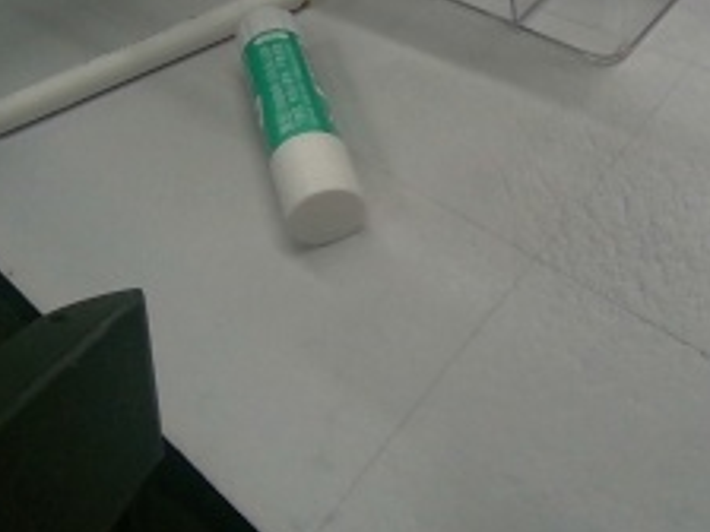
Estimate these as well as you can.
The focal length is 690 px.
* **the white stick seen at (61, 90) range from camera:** 28.1 centimetres
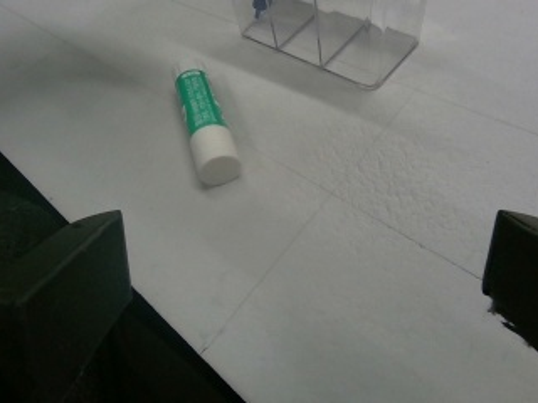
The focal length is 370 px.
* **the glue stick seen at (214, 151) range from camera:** 20.6 centimetres
